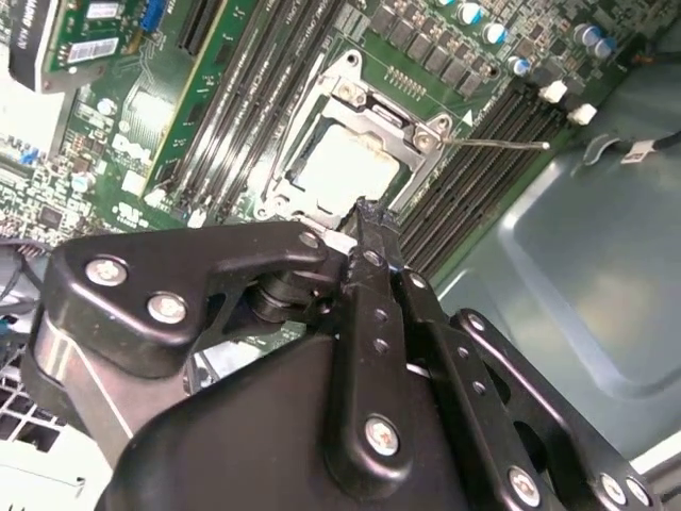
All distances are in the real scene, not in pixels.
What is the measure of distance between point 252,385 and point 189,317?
0.015 meters

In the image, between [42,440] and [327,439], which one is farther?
[42,440]

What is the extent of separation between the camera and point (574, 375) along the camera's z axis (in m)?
0.161

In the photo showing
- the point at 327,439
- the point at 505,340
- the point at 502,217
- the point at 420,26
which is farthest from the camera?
the point at 502,217

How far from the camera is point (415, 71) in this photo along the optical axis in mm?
203

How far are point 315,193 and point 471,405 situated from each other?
16.6 centimetres

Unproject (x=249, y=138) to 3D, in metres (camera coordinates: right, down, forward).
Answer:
(-0.046, -0.059, 0.216)

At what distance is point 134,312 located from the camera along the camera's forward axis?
0.064 m

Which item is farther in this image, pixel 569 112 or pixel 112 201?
pixel 112 201

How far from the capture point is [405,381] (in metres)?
0.077

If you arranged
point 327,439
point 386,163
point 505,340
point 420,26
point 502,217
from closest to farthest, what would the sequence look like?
point 327,439, point 505,340, point 420,26, point 386,163, point 502,217

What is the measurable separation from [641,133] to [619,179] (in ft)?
0.072

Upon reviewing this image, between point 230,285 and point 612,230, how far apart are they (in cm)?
16.7

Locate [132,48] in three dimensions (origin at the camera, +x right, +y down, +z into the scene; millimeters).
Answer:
(-92, -92, 187)

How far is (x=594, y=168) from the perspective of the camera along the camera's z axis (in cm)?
20.5

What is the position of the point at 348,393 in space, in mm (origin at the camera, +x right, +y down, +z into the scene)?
(2, 22, 67)

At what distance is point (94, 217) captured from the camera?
240mm

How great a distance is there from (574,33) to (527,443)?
0.619ft

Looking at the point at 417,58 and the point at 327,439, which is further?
the point at 417,58

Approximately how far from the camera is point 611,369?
14.9cm

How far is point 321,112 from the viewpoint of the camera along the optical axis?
20.7cm

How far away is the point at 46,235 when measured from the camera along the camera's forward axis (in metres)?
0.246
